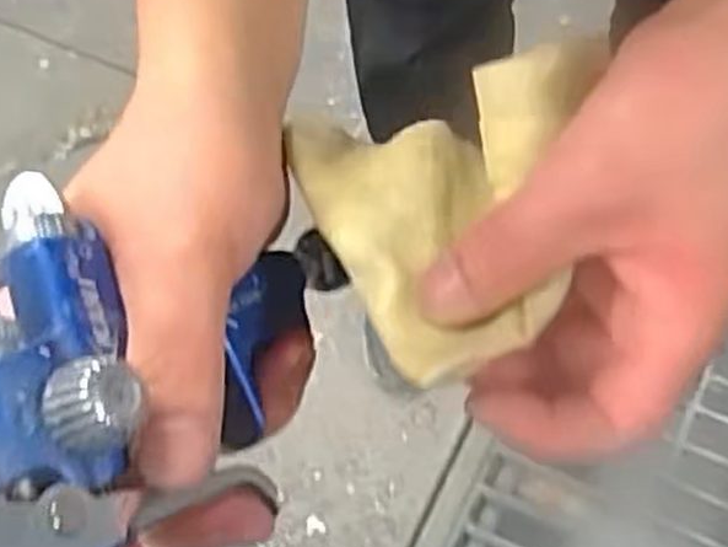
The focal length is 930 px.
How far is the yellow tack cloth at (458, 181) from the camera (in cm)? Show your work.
Endpoints: (287, 159), (607, 60)
Physical size ≈ 10.0 cm
Size in pixels = sqrt((607 - 287)^2 + (159 - 60)^2) = 335 px
Depth = focal length * physical size / size in pixels = 930 * 10.0 / 335 = 27.8 cm
